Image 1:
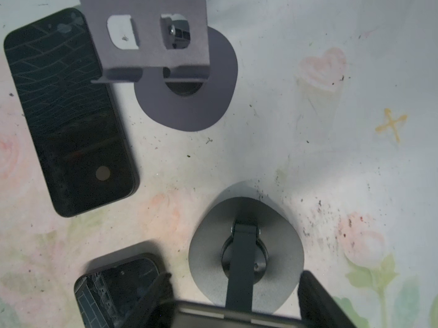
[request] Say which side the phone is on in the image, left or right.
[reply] left
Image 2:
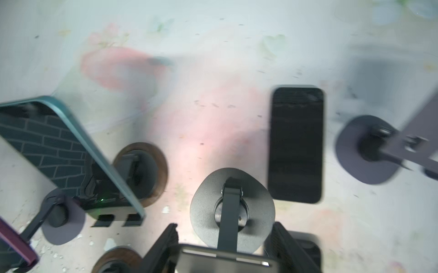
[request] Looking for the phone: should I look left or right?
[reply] right
